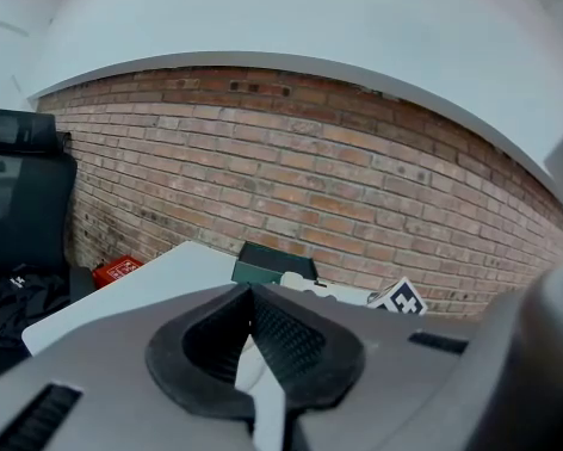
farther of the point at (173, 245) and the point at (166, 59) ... the point at (173, 245)
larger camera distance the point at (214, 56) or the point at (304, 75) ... the point at (304, 75)
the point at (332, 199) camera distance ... 0.601 meters
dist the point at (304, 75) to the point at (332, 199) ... 0.445 meters
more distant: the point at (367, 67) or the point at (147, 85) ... the point at (147, 85)
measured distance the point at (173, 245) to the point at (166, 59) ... 0.757 meters
